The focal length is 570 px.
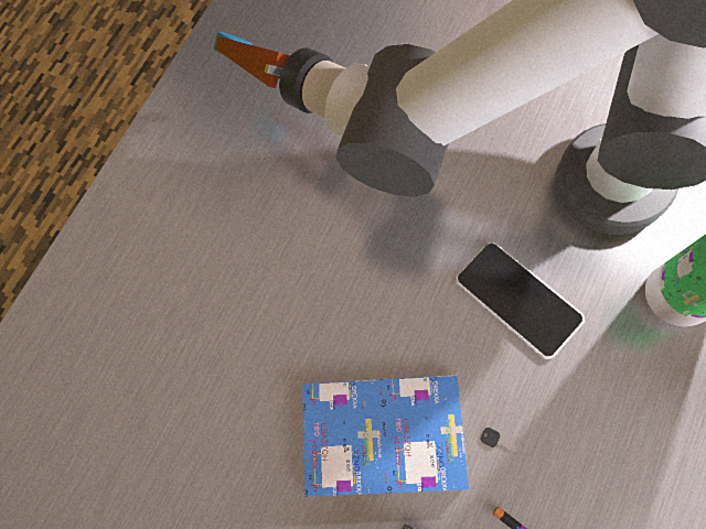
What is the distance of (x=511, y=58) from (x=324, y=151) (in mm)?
347

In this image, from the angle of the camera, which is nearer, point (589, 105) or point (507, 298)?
point (507, 298)

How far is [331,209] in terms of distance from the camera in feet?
2.392

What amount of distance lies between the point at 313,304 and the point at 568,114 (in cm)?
40.7

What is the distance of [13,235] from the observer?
1.692m

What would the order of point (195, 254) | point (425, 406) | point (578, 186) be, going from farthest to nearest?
point (195, 254) → point (578, 186) → point (425, 406)

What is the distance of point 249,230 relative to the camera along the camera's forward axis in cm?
73.1

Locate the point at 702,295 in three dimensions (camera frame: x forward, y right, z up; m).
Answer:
(0.555, 0.338, -0.030)

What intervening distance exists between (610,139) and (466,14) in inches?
14.31

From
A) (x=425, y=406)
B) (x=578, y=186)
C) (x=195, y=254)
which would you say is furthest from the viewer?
(x=195, y=254)

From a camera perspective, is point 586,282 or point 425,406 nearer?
point 425,406

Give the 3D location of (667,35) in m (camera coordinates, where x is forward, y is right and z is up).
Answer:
(0.395, 0.217, 0.157)

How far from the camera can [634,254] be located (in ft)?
2.216

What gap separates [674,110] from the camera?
19.17 inches

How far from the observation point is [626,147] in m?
0.529

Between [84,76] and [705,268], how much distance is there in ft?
6.120

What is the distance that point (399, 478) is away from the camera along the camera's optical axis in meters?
0.609

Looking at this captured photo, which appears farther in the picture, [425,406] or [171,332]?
[171,332]

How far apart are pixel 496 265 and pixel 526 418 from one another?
0.579 ft

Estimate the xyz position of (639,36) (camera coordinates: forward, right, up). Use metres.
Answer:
(0.407, 0.203, 0.161)

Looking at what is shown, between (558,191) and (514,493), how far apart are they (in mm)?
352

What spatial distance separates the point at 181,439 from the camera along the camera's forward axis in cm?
66.3

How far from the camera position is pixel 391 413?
63.0cm
